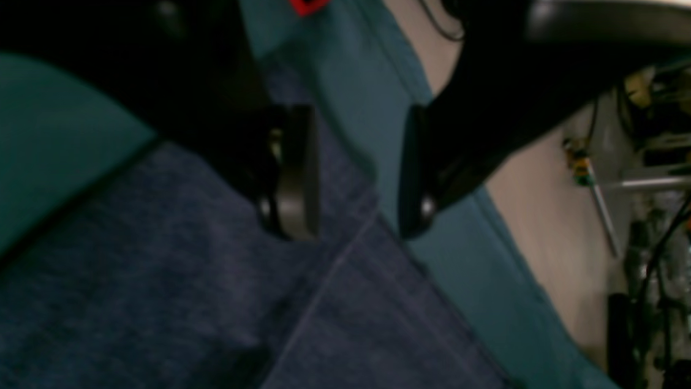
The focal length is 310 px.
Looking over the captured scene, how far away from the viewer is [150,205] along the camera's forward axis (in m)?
0.14

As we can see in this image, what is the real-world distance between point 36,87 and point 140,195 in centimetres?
5.2

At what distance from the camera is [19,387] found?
10.8 cm

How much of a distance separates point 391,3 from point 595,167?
0.51m

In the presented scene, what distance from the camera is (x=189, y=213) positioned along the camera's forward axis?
148 millimetres

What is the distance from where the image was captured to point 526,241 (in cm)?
38.9

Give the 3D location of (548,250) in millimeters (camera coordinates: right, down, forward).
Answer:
(265, 73, 421)

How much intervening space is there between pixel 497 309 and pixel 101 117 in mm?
346

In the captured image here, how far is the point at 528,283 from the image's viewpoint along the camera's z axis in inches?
14.38

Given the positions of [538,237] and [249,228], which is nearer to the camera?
[249,228]

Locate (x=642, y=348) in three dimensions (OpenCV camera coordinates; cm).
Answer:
(46.2, 23.9, 50.3)

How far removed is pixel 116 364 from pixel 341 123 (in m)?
0.17

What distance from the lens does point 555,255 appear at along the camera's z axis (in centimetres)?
43.3

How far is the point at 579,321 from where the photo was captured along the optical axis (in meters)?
0.45

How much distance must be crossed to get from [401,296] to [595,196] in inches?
20.29

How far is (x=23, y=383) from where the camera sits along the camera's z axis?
0.359 feet

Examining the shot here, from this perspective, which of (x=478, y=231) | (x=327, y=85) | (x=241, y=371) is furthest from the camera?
(x=478, y=231)

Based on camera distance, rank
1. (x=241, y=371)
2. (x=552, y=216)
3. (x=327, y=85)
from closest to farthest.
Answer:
(x=241, y=371)
(x=327, y=85)
(x=552, y=216)

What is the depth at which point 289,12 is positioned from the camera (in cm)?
19.8

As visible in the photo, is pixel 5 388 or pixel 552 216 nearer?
pixel 5 388

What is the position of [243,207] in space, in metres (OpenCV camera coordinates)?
(-0.053, 0.007, 0.165)

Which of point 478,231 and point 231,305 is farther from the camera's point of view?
point 478,231

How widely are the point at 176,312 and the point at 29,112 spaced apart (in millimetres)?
94
